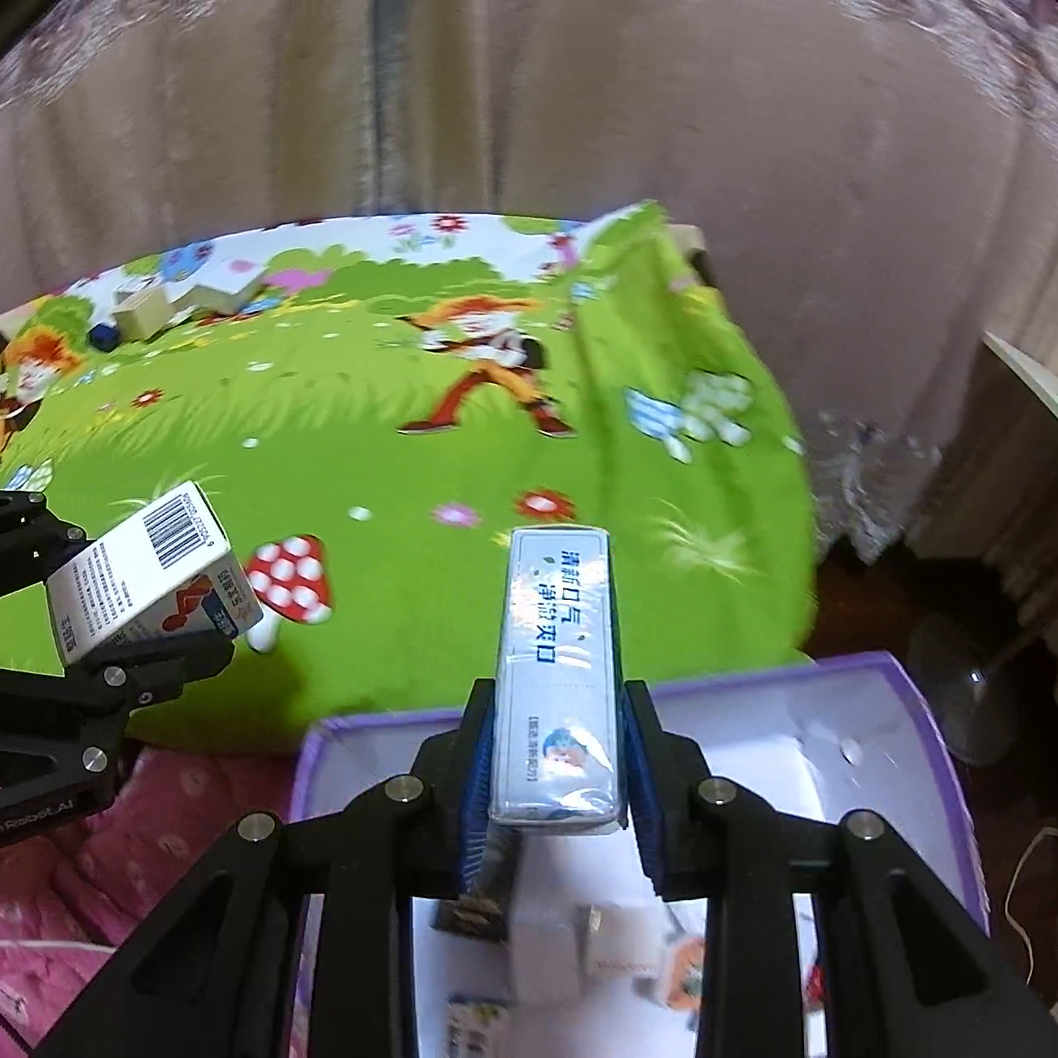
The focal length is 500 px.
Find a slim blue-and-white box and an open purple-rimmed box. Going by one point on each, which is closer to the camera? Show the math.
Slim blue-and-white box: at (559, 676), depth: about 10.0 cm
Open purple-rimmed box: at (850, 676), depth: about 24.2 cm
Comparison: 10.0 < 24.2
Answer: slim blue-and-white box
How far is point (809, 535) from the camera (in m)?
0.276
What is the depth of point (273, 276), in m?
0.508
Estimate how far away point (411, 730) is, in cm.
19.6
